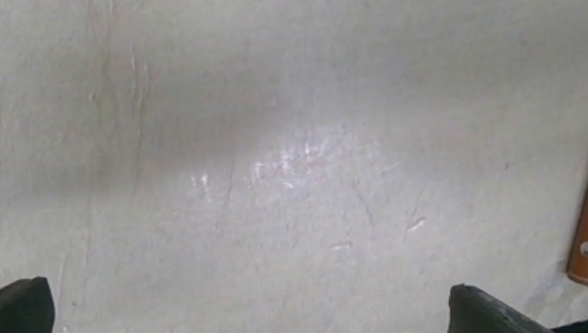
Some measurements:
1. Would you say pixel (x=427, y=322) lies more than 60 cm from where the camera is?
No
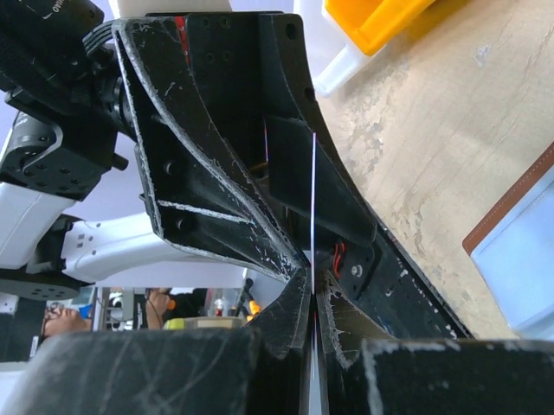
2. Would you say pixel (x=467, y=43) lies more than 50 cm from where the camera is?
No
